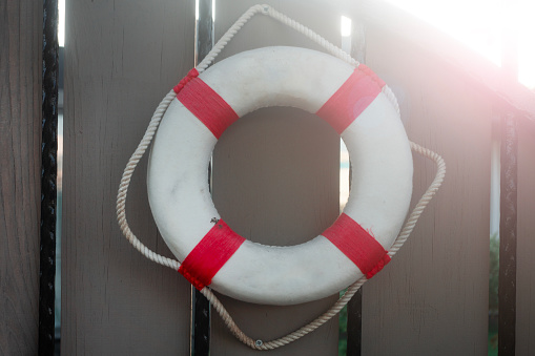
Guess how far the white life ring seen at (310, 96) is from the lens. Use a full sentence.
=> The distance from the camera to the white life ring seen at (310, 96) comes out to 111.4 cm.
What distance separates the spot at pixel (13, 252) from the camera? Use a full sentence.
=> Seen from the camera, the spot at pixel (13, 252) lies at a depth of 116.4 cm.
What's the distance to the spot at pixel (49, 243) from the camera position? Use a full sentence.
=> The spot at pixel (49, 243) appears at a camera distance of 114.5 cm.
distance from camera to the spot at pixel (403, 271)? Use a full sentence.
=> From where the picture was taken, the spot at pixel (403, 271) is about 124.7 cm away.
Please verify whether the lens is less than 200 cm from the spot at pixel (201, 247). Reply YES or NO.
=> YES
